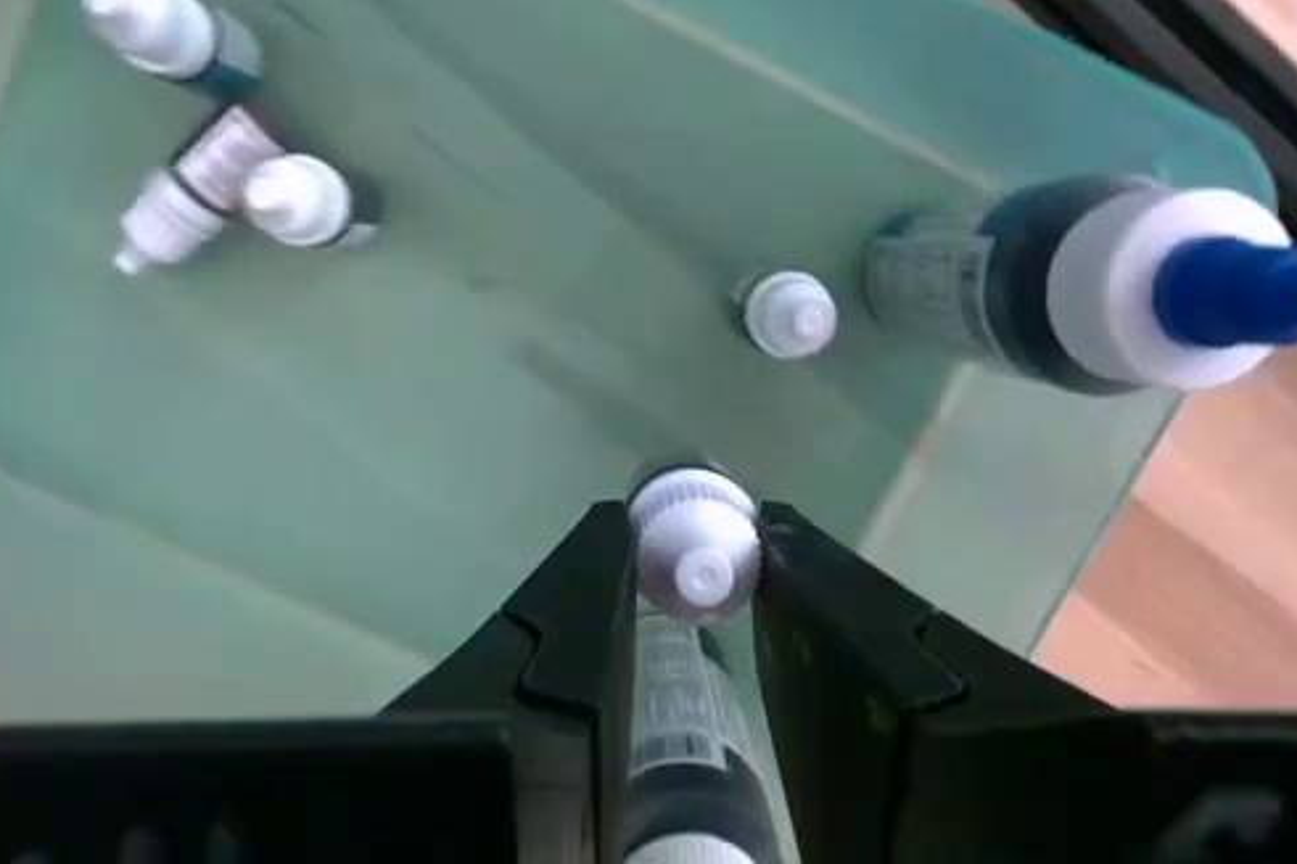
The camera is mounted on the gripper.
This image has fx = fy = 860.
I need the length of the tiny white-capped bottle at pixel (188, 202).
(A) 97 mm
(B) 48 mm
B
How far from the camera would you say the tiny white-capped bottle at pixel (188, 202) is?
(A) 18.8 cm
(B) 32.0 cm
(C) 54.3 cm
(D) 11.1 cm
A
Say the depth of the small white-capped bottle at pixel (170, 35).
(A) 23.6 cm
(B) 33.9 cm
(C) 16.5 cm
C
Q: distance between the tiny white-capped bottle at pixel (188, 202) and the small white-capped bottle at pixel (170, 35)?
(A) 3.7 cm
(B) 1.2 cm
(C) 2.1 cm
A
